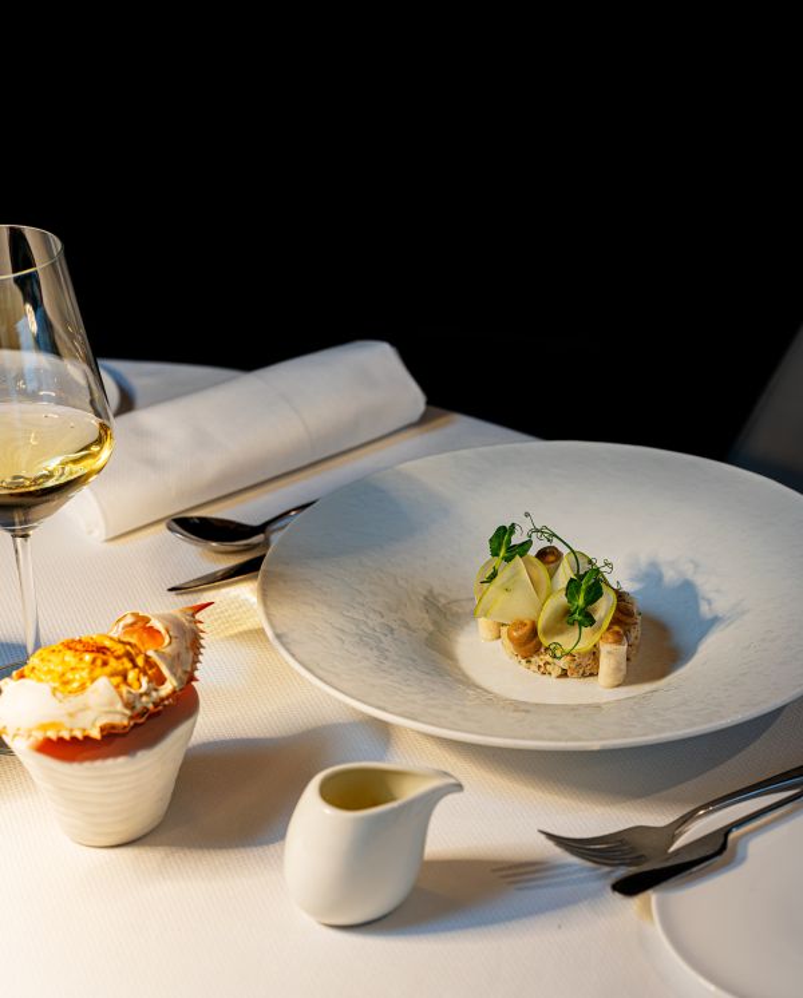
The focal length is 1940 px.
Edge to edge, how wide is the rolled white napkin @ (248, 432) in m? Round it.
0.06 m
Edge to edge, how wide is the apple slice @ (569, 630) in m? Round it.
0.04 m
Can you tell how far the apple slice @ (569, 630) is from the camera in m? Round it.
0.90 m
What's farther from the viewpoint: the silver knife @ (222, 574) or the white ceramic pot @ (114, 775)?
the silver knife
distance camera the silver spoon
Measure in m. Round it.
1.06 m
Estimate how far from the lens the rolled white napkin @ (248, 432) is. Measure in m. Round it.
1.13 m
